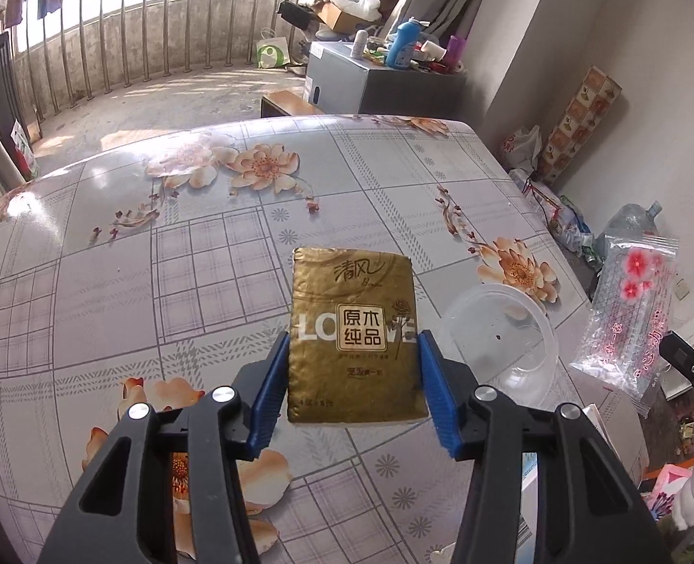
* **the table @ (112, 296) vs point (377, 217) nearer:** table @ (112, 296)
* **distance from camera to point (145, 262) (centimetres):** 19
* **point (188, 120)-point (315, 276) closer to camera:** point (315, 276)
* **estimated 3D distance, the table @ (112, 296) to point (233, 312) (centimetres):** 10
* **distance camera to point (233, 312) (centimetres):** 19
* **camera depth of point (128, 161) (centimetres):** 24
